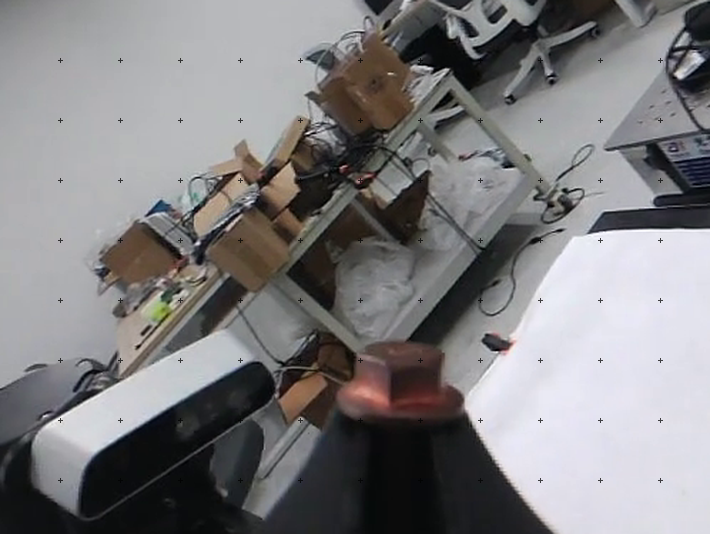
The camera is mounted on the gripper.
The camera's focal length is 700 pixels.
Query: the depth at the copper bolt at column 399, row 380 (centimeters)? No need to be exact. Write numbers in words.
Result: ten centimetres
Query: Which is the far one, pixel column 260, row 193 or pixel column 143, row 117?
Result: pixel column 143, row 117
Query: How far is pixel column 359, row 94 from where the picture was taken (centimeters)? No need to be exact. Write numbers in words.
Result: two hundred fifty-two centimetres
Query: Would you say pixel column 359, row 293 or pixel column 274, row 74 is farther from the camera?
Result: pixel column 274, row 74
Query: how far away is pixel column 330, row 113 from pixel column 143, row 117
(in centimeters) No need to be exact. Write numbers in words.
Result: one hundred sixty centimetres
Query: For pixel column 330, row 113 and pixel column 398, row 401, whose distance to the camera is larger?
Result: pixel column 330, row 113
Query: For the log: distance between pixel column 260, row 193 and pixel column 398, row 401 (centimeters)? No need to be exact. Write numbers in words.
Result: two hundred thirty-eight centimetres
